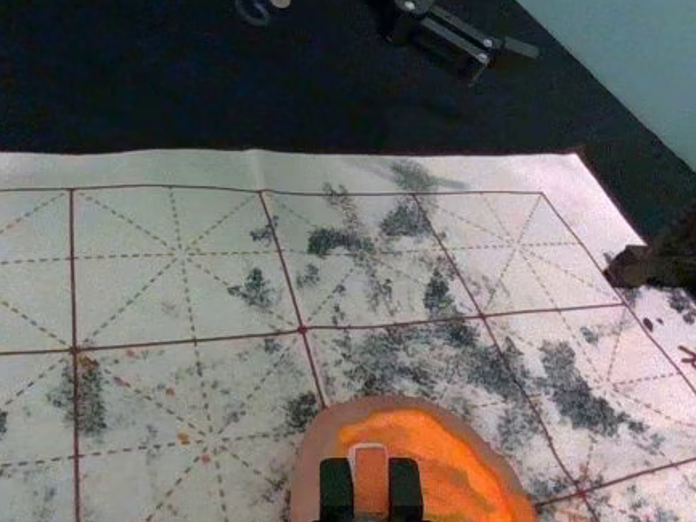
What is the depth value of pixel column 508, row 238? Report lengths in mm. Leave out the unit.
385

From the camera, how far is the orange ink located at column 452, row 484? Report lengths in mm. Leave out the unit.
241

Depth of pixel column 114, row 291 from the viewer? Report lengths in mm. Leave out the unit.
283

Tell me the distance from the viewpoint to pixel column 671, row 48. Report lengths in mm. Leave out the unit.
526

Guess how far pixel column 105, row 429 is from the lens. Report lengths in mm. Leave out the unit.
236

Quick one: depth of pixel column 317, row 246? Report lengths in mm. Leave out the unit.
339

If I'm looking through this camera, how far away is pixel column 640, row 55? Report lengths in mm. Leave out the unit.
552

